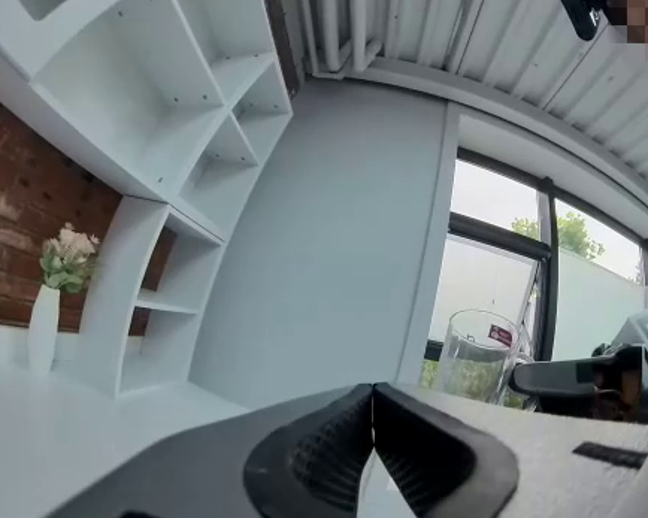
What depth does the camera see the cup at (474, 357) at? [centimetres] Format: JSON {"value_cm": 15.6}
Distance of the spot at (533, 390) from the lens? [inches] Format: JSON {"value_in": 5.1}
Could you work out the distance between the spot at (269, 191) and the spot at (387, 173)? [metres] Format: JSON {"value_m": 0.661}
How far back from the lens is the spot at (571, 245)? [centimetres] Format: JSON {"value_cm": 119.7}
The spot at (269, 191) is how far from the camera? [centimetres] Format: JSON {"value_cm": 125.2}
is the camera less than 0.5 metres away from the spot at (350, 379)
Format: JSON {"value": false}
